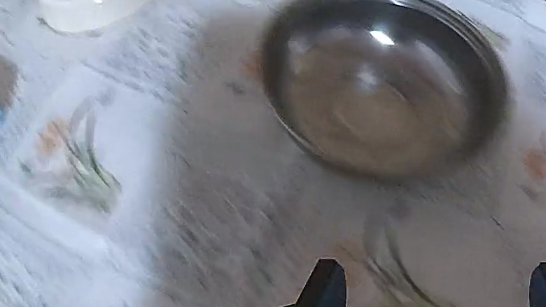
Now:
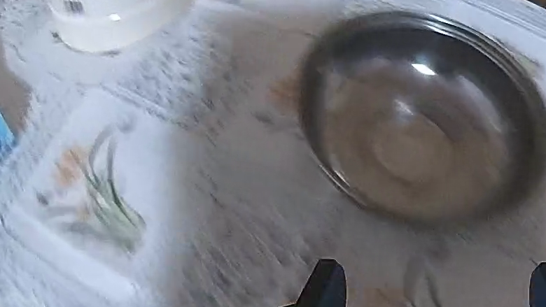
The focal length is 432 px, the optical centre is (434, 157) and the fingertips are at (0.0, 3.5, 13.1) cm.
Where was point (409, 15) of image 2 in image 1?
out of view
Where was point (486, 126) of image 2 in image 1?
[445, 89]
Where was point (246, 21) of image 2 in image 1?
[221, 1]
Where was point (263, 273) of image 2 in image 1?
[229, 230]
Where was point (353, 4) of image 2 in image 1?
out of view
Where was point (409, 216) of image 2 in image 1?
[369, 173]
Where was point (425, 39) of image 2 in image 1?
[386, 10]
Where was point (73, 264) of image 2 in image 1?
[53, 227]
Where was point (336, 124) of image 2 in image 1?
[300, 91]
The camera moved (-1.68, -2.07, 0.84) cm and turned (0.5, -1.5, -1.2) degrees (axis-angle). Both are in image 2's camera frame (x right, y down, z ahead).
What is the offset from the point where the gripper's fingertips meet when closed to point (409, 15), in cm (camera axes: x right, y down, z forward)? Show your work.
Same point in image 1: out of view, so can't triangulate
Depth by eye ≈ 25.7 cm
Right of the camera ≈ -1.5 cm
Down from the camera ≈ -8.8 cm
From the fingertips = (right, down, depth) − fingertips = (-1.5, -8.8, 25.7) − (0.0, 3.5, 13.1) = (-1.5, -12.3, 12.6) cm
Would the fingertips close on that exact spot? no
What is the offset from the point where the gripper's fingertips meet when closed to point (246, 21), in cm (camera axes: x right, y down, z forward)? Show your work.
Same point in image 1: (221, 1)
Lens distortion: too large to triangulate
Depth by eye ≈ 28.2 cm
Right of the camera ≈ -13.7 cm
Down from the camera ≈ -10.0 cm
From the fingertips = (right, down, depth) − fingertips = (-13.7, -10.0, 28.2) − (0.0, 3.5, 13.1) = (-13.7, -13.5, 15.1) cm
Would the fingertips close on that exact spot? no
